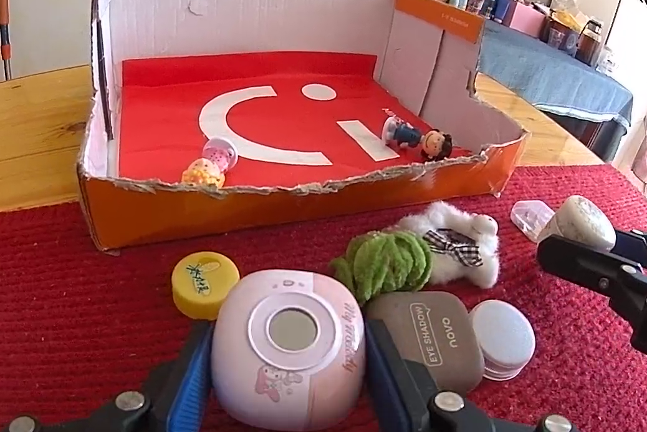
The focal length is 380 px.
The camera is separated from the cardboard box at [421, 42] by 31 centimetres.
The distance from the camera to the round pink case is 11 centimetres.
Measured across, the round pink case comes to 4 centimetres.
